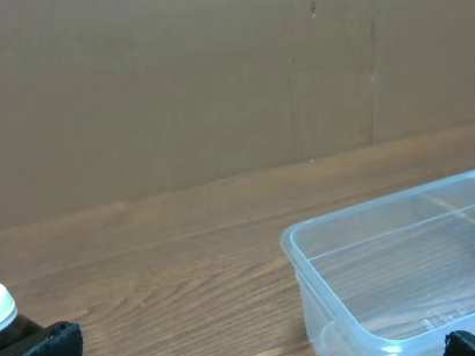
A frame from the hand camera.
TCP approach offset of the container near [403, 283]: 21.9 cm
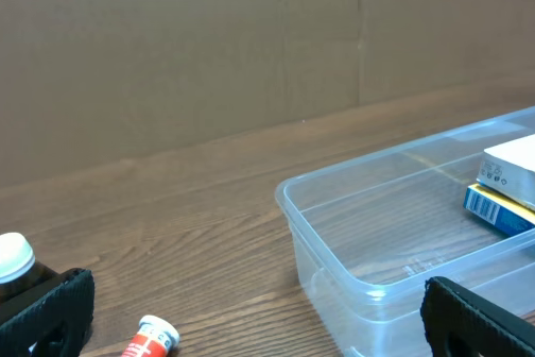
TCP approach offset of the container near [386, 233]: 21.8 cm
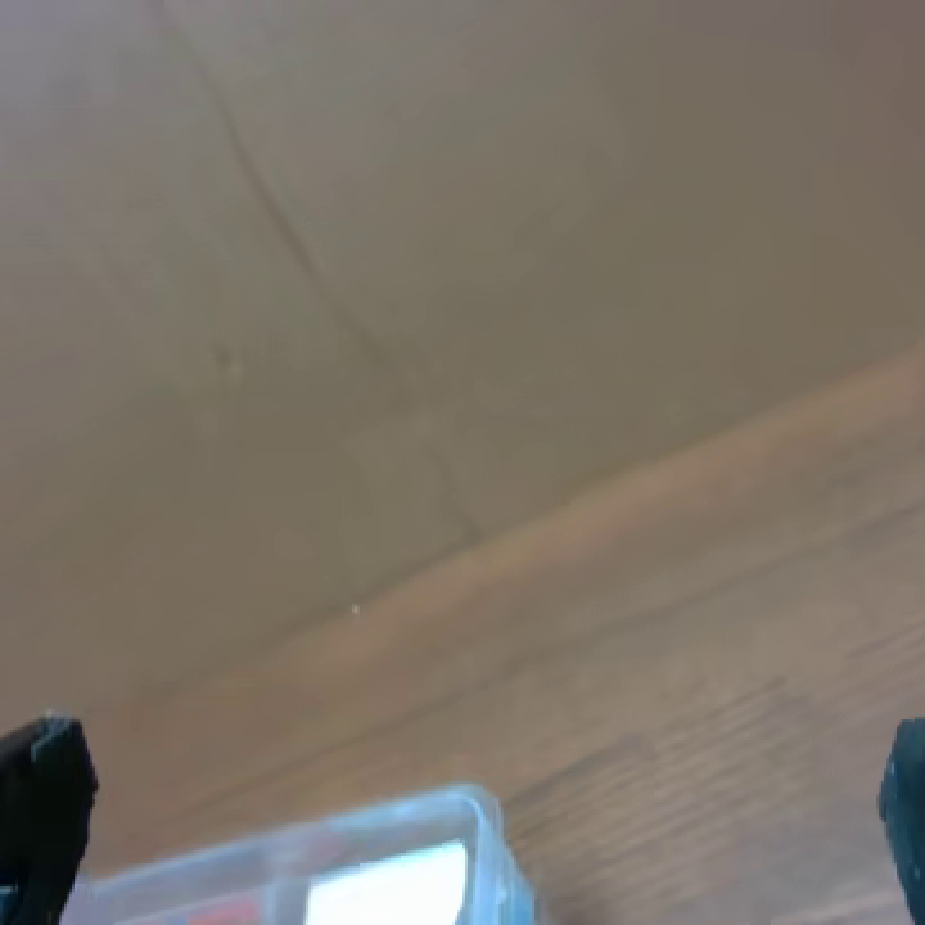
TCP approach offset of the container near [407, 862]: 19.6 cm
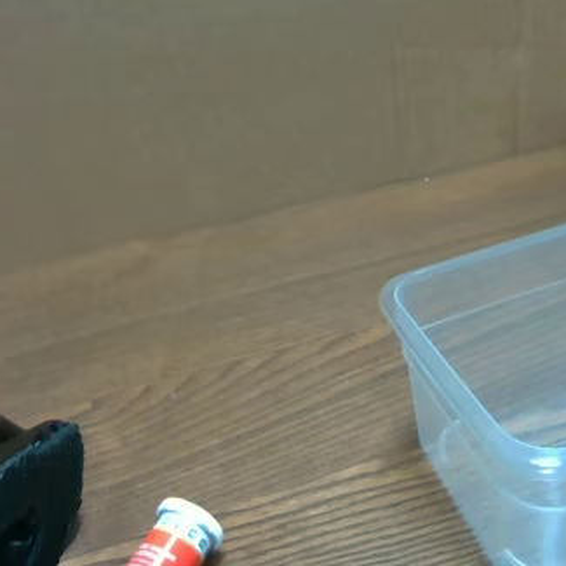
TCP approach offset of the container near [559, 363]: 21.3 cm
